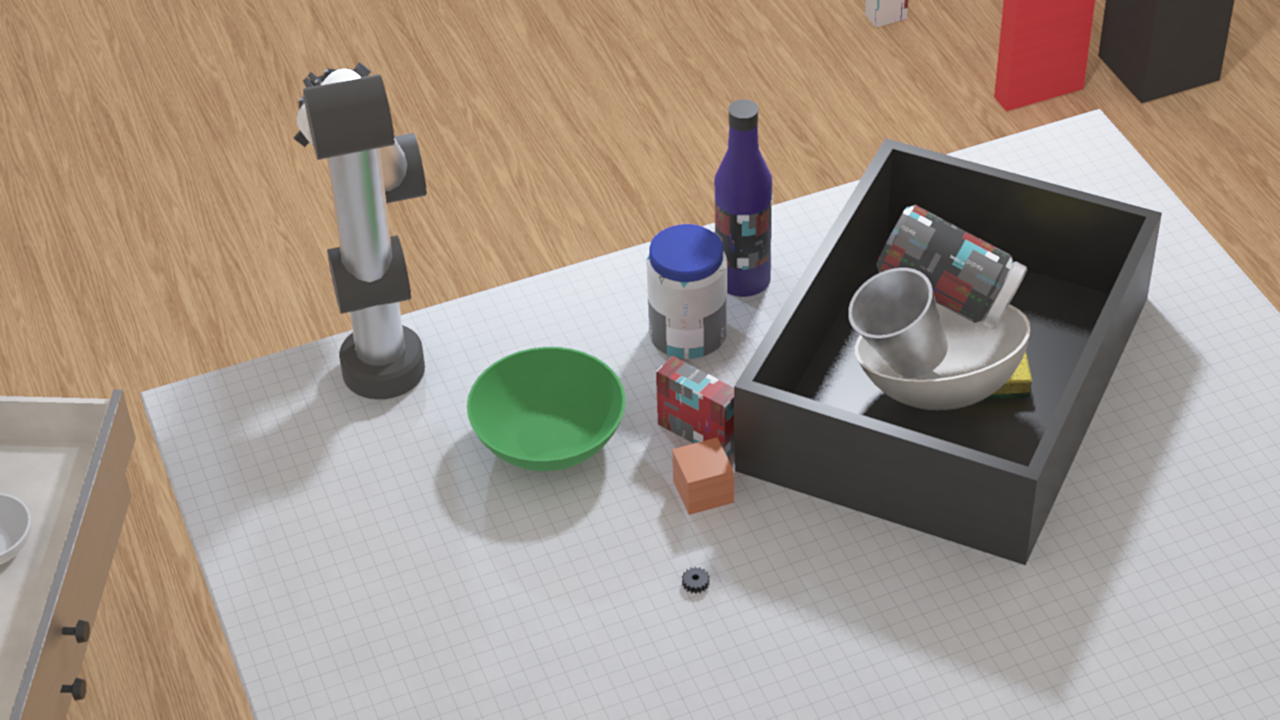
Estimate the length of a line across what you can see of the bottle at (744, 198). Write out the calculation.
True size ≈ 5.8 cm
Edges: (714, 198), (771, 198)
Size in pixels = 771 − 714 = 57 px
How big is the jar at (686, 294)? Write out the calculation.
True size ≈ 13.9 cm
Edges: (686, 224), (686, 358)
Size in pixels = 358 − 224 = 134 px
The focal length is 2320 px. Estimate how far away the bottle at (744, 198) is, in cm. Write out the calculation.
Depth = focal length × true size / size in pixels = 2320 × 5.8 / 57 = 236.1 cm
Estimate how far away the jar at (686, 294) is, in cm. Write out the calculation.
Depth = focal length × true size / size in pixels = 2320 × 13.9 / 134 = 240.7 cm
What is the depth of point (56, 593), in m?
2.67
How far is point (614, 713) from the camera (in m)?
2.09
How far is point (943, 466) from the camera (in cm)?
215.2
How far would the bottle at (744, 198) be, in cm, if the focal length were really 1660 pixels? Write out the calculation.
Depth = focal length × true size / size in pixels = 1660 × 5.8 / 57 = 168.9 cm
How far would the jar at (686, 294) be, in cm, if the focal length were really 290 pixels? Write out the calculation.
Depth = focal length × true size / size in pixels = 290 × 13.9 / 134 = 30.1 cm
